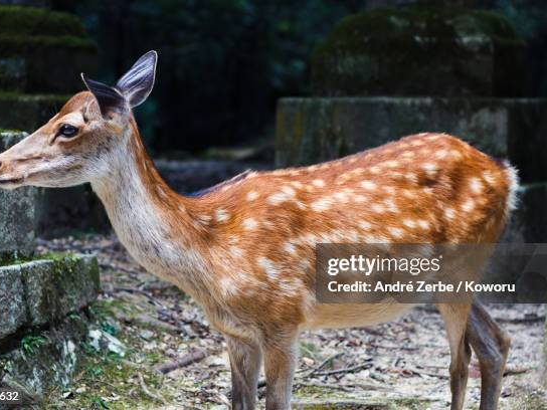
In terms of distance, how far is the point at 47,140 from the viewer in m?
4.34

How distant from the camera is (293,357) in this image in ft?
14.8

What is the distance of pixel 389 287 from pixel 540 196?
392 centimetres

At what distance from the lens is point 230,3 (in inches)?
600

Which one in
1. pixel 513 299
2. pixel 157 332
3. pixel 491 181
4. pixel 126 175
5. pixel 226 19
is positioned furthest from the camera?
pixel 226 19

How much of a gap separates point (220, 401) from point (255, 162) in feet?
32.1

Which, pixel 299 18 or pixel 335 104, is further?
pixel 299 18

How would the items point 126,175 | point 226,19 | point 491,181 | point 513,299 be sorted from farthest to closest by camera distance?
1. point 226,19
2. point 513,299
3. point 491,181
4. point 126,175

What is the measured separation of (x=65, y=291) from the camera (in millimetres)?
5474

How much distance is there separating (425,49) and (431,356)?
296 centimetres

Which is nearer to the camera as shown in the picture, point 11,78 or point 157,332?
point 157,332

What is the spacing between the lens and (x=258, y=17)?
16.6m

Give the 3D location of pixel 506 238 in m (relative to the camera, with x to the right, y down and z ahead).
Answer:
(1.88, 0.27, 8.11)

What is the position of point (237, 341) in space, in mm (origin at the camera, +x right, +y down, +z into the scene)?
(-169, 646, 4740)

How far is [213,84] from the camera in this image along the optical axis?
1752cm

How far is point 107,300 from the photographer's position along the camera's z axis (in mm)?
6385

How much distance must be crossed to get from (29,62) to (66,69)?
397 millimetres

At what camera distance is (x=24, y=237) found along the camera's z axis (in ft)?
17.7

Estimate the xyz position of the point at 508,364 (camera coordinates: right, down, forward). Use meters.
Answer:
(1.50, 1.02, 6.41)

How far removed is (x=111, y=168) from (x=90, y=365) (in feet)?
5.12

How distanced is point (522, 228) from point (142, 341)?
362 centimetres

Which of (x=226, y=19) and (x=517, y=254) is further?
(x=226, y=19)

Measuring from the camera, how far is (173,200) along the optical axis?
4604 mm
